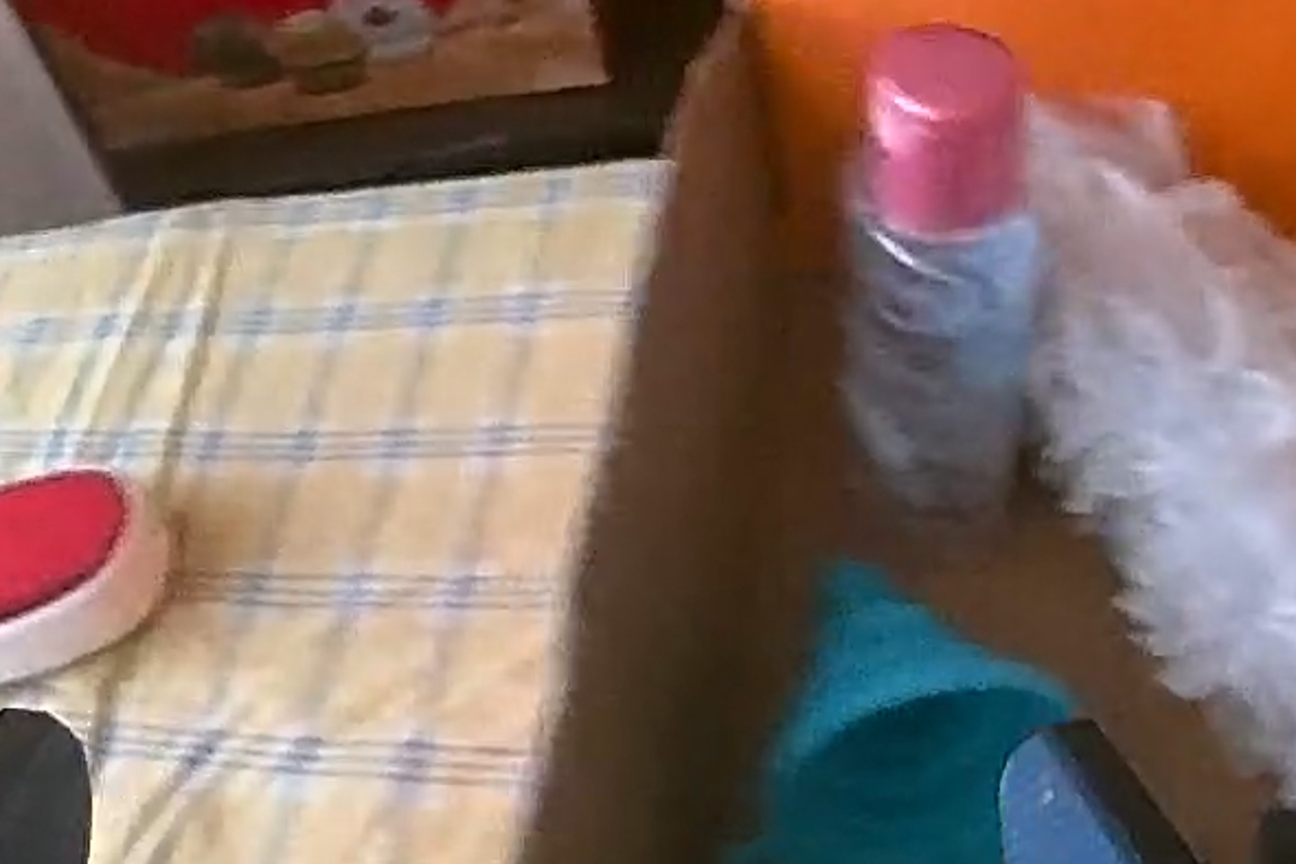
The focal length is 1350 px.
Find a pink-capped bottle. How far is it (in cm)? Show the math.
Position in the image: (941, 264)
Opposite edges: (846, 269), (1039, 271)
Size in the image = sqrt((1039 - 846)^2 + (271 - 269)^2) = 193 px
Physical size: about 3.7 cm
Distance from the camera = focal length * physical size / size in the image = 1350 * 3.7 / 193 = 25.9 cm
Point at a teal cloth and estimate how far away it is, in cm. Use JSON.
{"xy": [889, 764], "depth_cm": 25.2}
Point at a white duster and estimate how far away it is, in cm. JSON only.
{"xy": [1262, 479], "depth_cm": 22.4}
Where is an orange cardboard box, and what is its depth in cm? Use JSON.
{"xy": [1150, 84], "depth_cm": 29.8}
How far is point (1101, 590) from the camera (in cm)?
28.2
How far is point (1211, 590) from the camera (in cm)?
22.2
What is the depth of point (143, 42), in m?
0.741
